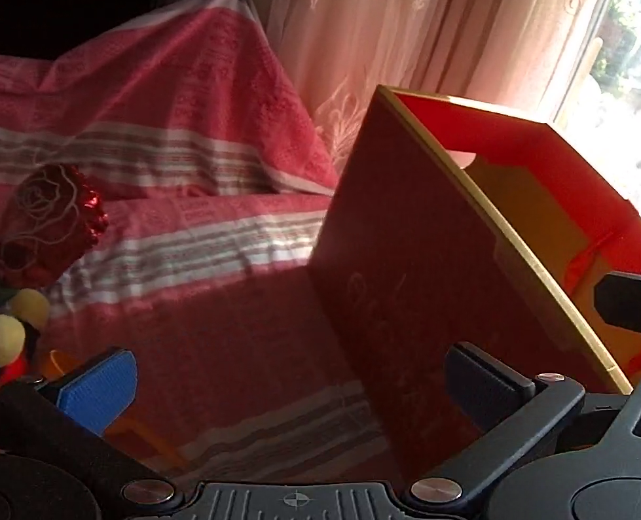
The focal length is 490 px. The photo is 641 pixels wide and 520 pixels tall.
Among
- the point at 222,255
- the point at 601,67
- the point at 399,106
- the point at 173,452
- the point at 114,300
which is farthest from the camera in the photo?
the point at 601,67

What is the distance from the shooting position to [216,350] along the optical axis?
46.3 centimetres

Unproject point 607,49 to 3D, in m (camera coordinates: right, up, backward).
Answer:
(0.579, 0.407, -0.785)

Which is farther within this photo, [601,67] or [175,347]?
[601,67]

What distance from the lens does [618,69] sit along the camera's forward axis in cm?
76.9

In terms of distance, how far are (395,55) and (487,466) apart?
665 mm

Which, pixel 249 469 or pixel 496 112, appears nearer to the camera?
pixel 249 469

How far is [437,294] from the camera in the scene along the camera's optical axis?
378mm

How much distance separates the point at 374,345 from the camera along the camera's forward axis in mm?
462

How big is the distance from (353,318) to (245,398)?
13.6 cm

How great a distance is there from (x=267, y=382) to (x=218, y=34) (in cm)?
40.5

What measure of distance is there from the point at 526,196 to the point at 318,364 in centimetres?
33.5

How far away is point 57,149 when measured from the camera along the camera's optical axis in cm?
55.4

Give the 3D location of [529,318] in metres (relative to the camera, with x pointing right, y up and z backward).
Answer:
(0.135, -0.039, -0.295)

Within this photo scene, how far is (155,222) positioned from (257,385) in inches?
9.73

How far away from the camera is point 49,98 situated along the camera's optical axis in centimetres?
51.7

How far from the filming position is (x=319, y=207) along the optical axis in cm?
68.1

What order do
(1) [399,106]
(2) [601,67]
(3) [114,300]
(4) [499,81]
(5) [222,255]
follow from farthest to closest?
(2) [601,67], (4) [499,81], (5) [222,255], (3) [114,300], (1) [399,106]

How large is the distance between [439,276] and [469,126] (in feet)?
0.692

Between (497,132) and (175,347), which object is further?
(497,132)

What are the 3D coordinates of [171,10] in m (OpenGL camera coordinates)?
(-0.172, 0.292, -0.498)

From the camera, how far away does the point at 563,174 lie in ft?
1.730

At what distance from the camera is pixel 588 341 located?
254mm
